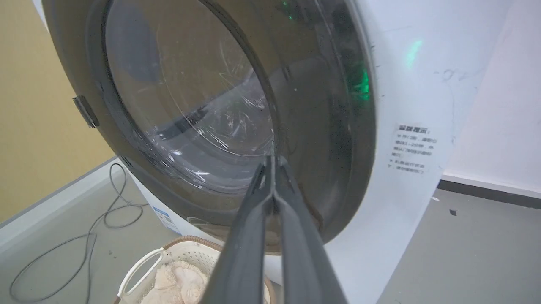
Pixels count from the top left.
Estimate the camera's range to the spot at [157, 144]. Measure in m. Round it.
0.40 meters
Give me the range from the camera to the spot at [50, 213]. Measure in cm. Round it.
83 centimeters
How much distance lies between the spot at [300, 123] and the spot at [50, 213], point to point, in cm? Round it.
120 centimeters
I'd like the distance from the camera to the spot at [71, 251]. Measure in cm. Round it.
68 centimeters
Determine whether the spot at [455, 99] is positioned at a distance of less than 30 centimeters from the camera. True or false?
true
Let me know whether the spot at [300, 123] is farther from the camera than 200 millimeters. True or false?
false
